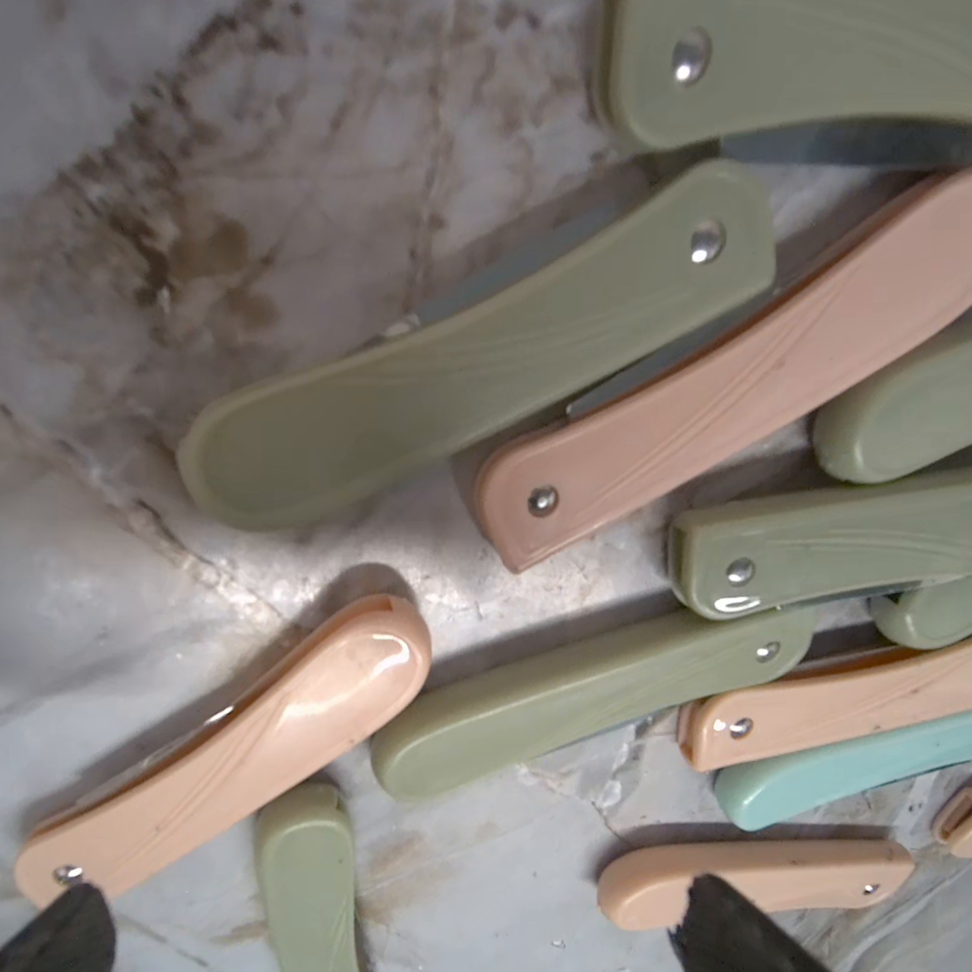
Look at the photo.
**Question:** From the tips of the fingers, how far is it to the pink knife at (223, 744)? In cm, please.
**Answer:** Distance is 4.4 cm.

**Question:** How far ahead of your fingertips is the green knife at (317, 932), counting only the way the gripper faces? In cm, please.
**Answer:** 3.1 cm along the approach axis.

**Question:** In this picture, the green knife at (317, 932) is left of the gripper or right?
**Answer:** For the green knife at (317, 932), it's left.

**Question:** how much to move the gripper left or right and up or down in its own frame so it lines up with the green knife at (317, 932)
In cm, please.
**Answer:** Go 1.9 cm to the left and 5.2 cm down.

